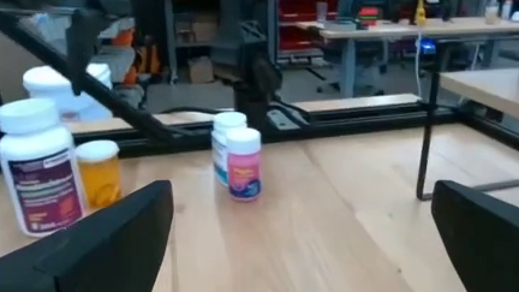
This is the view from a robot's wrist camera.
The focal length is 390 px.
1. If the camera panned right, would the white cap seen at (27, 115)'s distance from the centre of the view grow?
yes
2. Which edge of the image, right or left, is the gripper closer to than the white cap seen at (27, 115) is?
right
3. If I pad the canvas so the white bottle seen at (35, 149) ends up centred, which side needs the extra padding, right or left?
left
